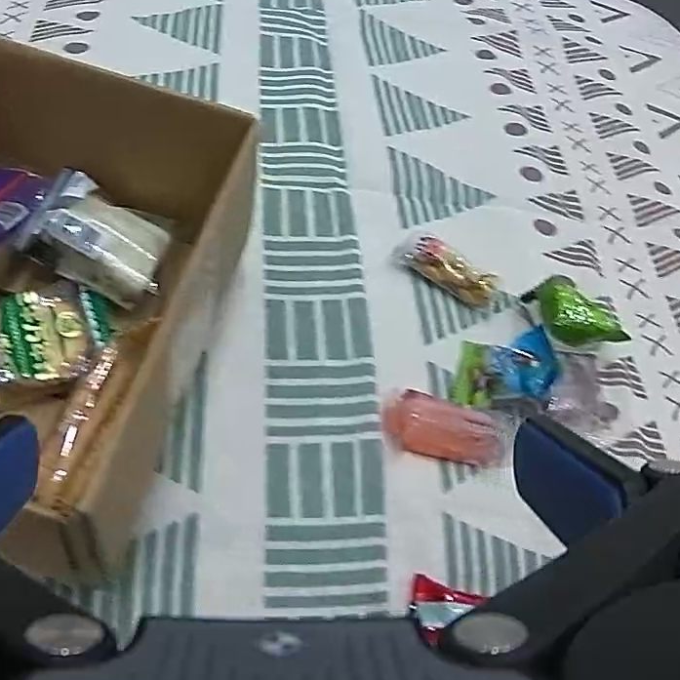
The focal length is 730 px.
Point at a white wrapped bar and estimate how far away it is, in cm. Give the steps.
Pixel: (103, 237)
Endpoints: (41, 214), (155, 276)
Size in pixels = sqrt((155 - 41)^2 + (276 - 214)^2) = 130 px
Real size ≈ 6.1 cm
Distance = focal length * real size / size in pixels = 730 * 6.1 / 130 = 34.3 cm
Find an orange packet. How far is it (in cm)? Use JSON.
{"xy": [440, 427], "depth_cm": 32.5}
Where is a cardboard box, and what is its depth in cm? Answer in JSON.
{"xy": [133, 408], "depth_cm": 22.1}
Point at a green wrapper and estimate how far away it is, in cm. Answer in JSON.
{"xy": [577, 315], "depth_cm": 37.1}
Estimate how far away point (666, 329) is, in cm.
41.9
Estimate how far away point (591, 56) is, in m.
0.605
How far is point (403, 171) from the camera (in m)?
0.463
